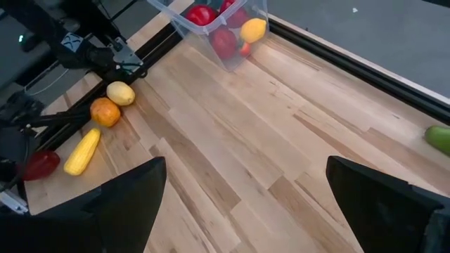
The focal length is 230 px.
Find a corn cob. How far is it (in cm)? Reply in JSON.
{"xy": [83, 152], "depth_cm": 53.3}
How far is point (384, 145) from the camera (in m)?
0.370
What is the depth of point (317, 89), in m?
0.452
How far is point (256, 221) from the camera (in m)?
0.380
